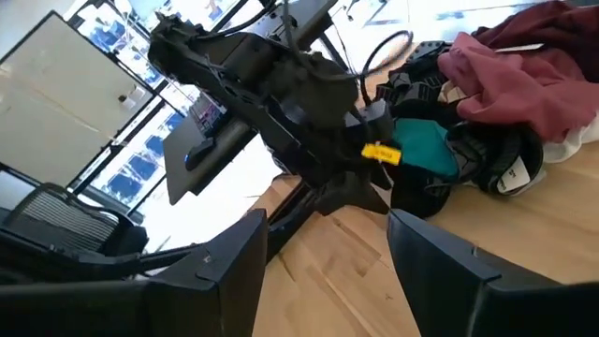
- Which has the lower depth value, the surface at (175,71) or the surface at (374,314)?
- the surface at (374,314)
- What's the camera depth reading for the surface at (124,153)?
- 290.6 cm
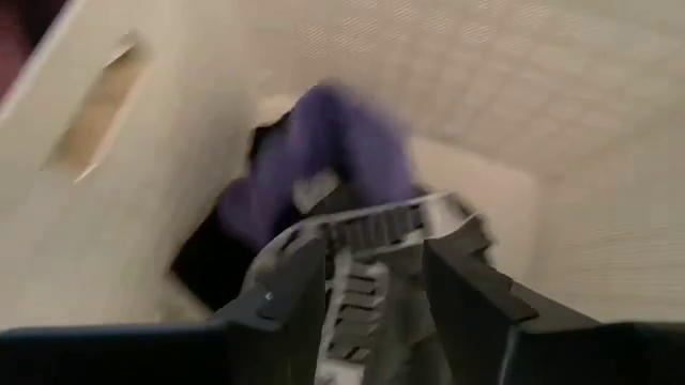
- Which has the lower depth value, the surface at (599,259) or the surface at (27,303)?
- the surface at (27,303)
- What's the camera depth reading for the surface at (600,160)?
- 30.3 cm
